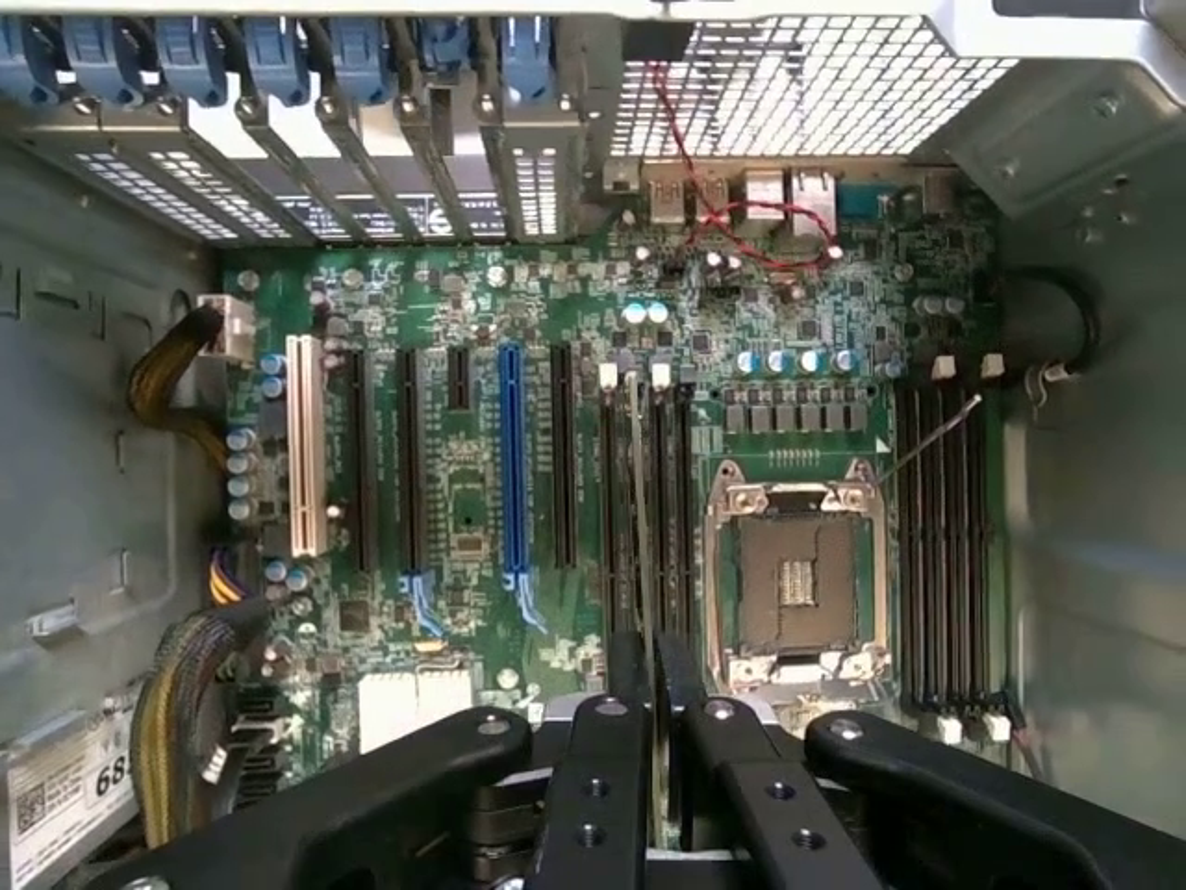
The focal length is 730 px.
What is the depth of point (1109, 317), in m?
0.253
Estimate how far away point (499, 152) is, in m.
0.209
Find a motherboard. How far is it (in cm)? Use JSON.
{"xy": [508, 455], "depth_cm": 29.3}
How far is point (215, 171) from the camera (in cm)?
21.7
